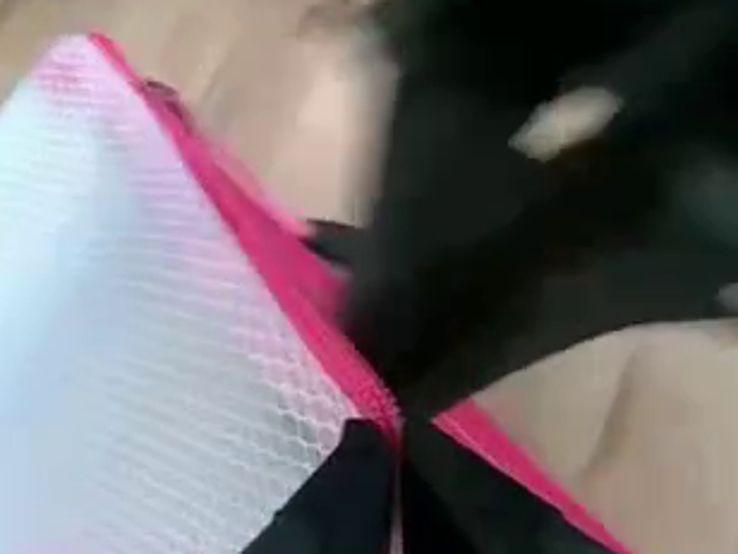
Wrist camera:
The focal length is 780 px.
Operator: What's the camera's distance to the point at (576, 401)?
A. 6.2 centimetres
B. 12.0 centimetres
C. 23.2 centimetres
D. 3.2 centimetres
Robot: C
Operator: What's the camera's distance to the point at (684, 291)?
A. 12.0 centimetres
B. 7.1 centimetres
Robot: A
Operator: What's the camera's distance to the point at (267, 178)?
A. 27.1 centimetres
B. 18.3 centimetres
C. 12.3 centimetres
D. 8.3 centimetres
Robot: A
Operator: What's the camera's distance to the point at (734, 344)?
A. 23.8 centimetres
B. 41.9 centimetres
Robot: A
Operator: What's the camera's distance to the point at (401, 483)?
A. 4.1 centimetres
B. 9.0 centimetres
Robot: B
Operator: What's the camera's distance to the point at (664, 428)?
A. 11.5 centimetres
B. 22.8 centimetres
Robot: B
